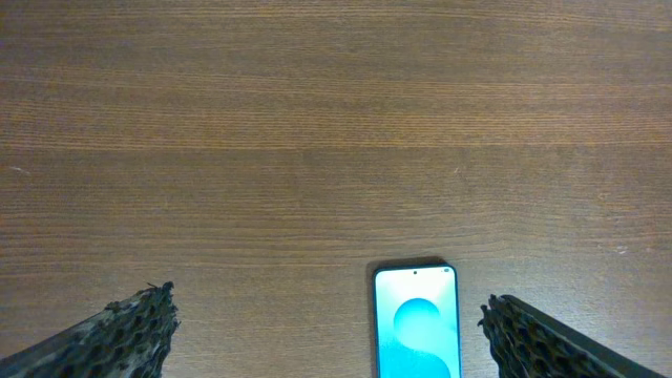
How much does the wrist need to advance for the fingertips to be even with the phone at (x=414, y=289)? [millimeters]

160

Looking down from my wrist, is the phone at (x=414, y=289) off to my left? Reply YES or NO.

NO

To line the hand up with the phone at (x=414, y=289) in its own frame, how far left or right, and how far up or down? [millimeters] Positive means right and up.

(69, -138)

